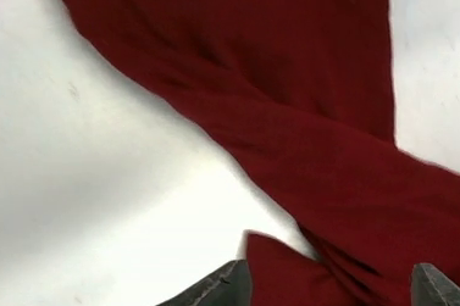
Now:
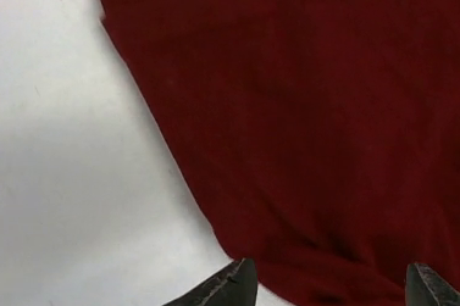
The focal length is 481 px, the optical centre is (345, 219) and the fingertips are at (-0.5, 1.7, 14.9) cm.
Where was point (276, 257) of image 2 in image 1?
[134, 49]
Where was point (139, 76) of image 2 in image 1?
out of view
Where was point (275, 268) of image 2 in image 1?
[132, 57]
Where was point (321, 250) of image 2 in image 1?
[183, 50]
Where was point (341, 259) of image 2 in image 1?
[204, 60]
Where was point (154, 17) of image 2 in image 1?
out of view
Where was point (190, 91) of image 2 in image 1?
out of view
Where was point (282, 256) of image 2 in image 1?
[141, 49]
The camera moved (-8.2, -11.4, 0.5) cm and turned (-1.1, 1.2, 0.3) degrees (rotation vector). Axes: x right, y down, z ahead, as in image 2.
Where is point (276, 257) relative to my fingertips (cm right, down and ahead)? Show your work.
Same point in image 1: (134, 49)
Lens distortion: small
Corrected for the turn = (134, 49) rotated by (1.1, -1.2, -0.3) degrees = (119, 38)
Disparity in y = 38 - 257 = -219 px
Pixels from centre = 38 - 219 = -181 px
Depth = (focal length × move down - pixels from centre × move ahead) / disparity = (481 × (-11.4) - (-181) × 0.5) / (-219) = (-5483.4 - (-90.5)) / (-219) = -5392.9 / (-219) = 24.6 cm
Right of the camera = (x - centre x) × depth / focal length = (276 - 345) × 24.6 / 481 = -3.5 cm
Down from the camera = (y - centre y) × depth / focal length = (257 - 219) × 24.6 / 481 = 1.9 cm
Offset = (right, down, depth) - fingertips = (-3.5, 1.9, 24.6) - (-0.5, 1.7, 14.9) = (-3.0, 0.2, 9.7) cm
Between the fingers? no
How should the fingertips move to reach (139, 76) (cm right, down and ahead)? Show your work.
Same point in image 1: out of view, so can't triangulate
Depth by eye ≈ 21.3 cm
Right of the camera = (x - centre x) × depth / focal length = (139 - 345) × 21.3 / 481 = -9.1 cm
Down from the camera = (y - centre y) × depth / focal length = (76 - 219) × 21.3 / 481 = -6.3 cm
Offset = (right, down, depth) - fingertips = (-9.1, -6.3, 21.3) - (-0.5, 1.7, 14.9) = (-8.6, -8.0, 6.4) cm
Between the fingers? no
